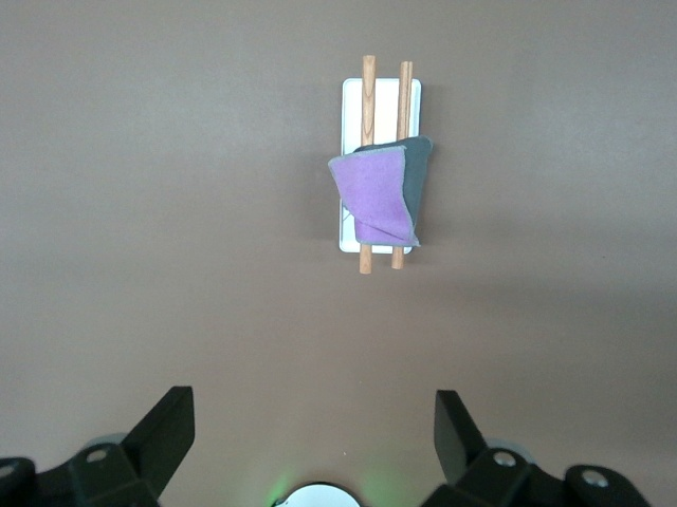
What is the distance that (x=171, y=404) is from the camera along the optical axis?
0.133 meters

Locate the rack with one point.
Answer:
(383, 107)

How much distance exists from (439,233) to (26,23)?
656 mm

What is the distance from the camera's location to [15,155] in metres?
0.617

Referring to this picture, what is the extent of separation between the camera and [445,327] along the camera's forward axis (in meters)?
0.628

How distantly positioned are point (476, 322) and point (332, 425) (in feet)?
0.946

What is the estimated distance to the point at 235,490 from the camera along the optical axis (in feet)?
2.357

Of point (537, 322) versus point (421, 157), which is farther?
point (537, 322)

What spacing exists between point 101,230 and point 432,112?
0.529 metres

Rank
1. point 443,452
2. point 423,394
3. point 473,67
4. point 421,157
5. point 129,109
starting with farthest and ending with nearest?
point 423,394
point 129,109
point 473,67
point 421,157
point 443,452

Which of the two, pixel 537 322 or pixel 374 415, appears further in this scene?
pixel 374 415

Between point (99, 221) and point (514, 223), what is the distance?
0.625 meters

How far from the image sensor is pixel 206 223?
2.034 feet

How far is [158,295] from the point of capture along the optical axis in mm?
650

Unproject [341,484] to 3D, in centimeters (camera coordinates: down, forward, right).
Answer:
(38.9, 70.0, -0.1)

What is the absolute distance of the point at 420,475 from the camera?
685 millimetres

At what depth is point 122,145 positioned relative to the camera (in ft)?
1.979

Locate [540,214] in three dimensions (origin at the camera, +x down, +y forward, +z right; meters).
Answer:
(-0.062, 0.582, 0.283)
